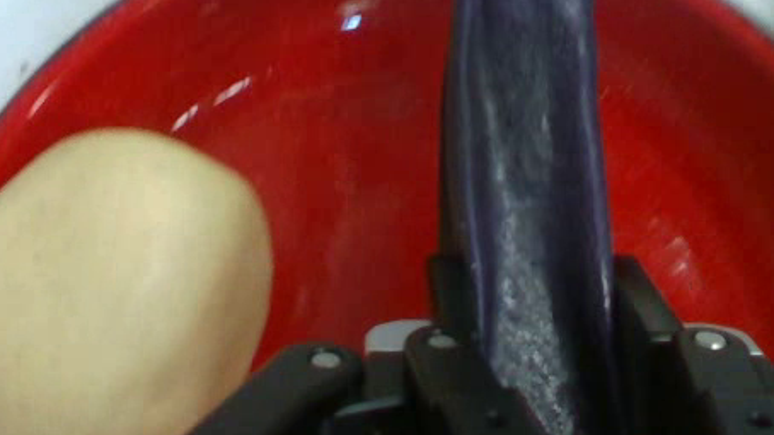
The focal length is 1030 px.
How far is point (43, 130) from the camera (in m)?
0.275
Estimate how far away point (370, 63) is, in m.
0.299
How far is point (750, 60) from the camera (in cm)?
25.6
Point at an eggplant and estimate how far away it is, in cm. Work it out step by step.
Location: (531, 111)
Opposite edges: (445, 92), (595, 86)
Size in pixels = sqrt((595 - 445)**2 + (92 - 86)**2) = 150 px
Real size ~ 2.6 cm
Depth = focal length * real size / size in pixels = 1030 * 2.6 / 150 = 17.9 cm
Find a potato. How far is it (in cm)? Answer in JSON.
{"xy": [98, 313], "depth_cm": 22.6}
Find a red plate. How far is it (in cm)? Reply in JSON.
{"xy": [771, 162], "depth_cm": 26.3}
